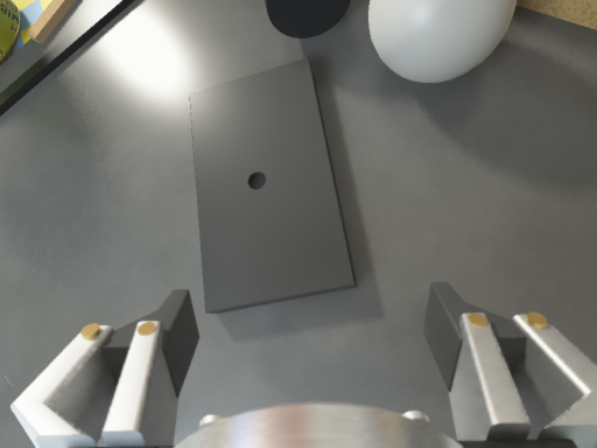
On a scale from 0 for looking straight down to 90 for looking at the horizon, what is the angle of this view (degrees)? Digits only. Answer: 21
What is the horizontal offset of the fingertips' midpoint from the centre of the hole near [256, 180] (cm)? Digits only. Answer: 6.8
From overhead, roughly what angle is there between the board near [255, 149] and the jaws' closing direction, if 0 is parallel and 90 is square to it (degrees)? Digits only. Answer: 82
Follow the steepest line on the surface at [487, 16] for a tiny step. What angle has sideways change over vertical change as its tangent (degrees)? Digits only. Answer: 28
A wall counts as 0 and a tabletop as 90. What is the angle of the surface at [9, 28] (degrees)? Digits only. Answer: 1
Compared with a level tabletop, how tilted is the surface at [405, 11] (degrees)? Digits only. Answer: 50
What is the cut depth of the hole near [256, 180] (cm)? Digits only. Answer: 0.4
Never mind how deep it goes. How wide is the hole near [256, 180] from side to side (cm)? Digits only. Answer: 0.9
